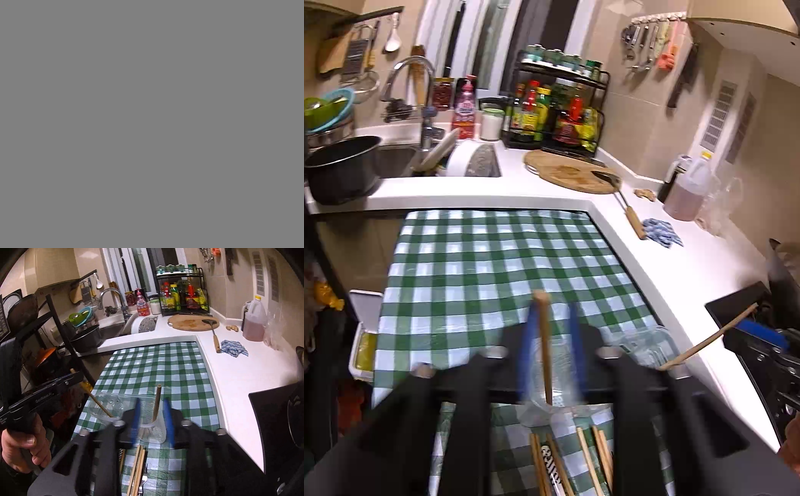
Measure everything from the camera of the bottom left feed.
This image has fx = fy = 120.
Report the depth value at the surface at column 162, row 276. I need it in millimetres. Its depth is about 702 mm.
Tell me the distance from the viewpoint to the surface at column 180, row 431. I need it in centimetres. It's 7.4 cm away.
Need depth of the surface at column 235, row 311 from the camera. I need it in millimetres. I'd say 504 mm.
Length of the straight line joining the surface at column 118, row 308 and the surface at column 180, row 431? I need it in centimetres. About 109.8 cm apart.
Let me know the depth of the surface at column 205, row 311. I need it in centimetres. Its depth is about 79.1 cm.
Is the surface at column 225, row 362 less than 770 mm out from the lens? Yes
